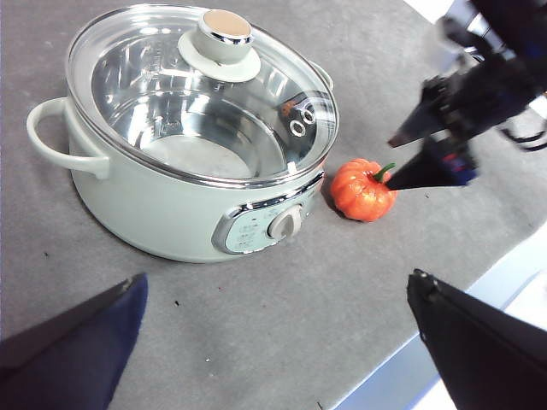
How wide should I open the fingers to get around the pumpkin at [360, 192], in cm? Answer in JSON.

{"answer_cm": 8.1}

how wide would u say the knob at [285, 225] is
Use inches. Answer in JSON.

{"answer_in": 1.3}

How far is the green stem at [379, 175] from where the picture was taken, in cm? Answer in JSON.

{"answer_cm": 47.9}

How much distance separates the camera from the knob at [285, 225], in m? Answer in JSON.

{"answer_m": 0.350}

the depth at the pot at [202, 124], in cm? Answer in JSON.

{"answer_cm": 48.2}

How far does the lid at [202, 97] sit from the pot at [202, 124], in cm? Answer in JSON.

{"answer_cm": 3.8}

